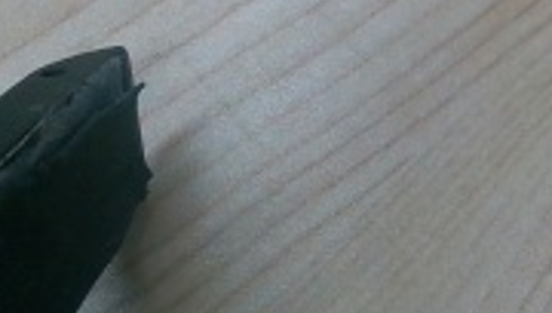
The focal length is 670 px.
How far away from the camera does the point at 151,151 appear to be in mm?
106

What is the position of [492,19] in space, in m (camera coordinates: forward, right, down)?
(0.104, 0.035, -0.022)

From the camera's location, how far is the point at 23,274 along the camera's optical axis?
0.070m

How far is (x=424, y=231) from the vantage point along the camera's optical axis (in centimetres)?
9.5

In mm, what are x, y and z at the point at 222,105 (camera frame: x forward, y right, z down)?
(107, -8, -8)

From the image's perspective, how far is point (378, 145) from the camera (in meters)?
0.101

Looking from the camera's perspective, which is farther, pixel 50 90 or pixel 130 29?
pixel 130 29

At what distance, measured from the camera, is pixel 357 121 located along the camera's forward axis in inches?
4.02

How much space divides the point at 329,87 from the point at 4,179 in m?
0.052

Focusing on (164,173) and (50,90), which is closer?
(50,90)

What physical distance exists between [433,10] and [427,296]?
4.6 centimetres

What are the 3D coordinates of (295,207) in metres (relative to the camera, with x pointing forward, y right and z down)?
(0.100, 0.003, 0.007)

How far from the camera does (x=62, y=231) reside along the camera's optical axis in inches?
3.01

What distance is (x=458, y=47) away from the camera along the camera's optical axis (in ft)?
0.339

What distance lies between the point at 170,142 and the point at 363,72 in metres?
0.032

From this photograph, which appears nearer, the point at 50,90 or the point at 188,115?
the point at 50,90

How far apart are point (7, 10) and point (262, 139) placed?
0.163 ft

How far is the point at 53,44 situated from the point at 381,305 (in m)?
0.067

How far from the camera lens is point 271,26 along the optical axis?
4.32 inches

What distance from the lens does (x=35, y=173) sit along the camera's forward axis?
0.071 meters
